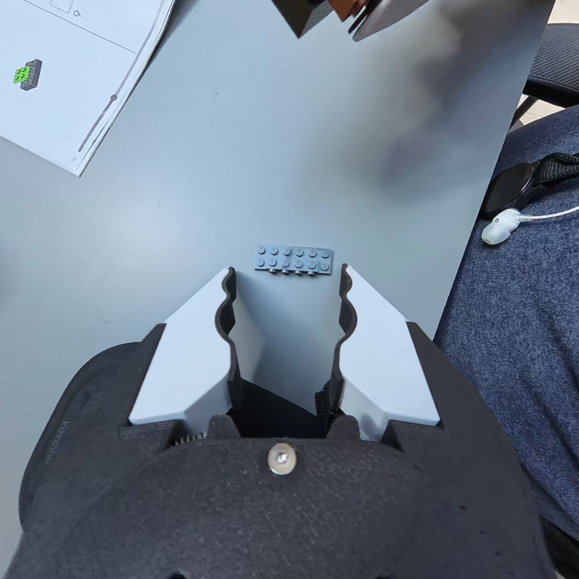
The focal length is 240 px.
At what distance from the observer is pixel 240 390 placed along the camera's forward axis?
0.451 feet

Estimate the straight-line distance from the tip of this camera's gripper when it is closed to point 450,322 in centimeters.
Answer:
11.6

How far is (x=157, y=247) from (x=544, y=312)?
226 millimetres

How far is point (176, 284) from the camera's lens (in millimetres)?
159

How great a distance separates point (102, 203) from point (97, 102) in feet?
0.248

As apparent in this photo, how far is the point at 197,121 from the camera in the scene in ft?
0.556

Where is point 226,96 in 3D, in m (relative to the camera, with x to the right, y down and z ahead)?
(-0.044, -0.135, 0.170)

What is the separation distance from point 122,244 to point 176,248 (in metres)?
0.037

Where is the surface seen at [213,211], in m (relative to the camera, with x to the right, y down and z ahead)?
(-0.051, -0.052, 0.163)

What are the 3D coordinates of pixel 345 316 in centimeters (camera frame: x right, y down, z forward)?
(2.4, 1.2, 10.4)

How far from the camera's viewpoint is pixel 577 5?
959mm

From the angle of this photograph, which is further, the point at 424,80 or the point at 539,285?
the point at 424,80

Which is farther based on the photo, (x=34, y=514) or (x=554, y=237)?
(x=554, y=237)

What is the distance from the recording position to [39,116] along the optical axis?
174mm

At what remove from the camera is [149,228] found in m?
0.163

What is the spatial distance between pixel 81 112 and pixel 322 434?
26.9cm

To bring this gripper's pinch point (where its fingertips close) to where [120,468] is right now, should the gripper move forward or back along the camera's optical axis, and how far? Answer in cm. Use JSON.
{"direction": "back", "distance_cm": 10.0}

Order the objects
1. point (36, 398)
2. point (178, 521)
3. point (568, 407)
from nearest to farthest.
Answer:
1. point (178, 521)
2. point (568, 407)
3. point (36, 398)

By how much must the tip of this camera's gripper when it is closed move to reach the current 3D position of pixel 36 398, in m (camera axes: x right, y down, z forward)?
(-0.160, 0.084, 0.001)

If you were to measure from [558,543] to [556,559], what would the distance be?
0.045 metres

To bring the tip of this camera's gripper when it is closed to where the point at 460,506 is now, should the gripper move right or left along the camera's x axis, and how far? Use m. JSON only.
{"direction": "right", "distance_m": 0.031}

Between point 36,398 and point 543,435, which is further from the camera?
point 36,398

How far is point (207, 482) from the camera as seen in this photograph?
0.047 meters

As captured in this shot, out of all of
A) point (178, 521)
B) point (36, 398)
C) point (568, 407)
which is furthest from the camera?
point (36, 398)

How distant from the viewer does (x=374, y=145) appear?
162 millimetres

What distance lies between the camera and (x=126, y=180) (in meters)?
0.167

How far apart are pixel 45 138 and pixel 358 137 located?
219mm
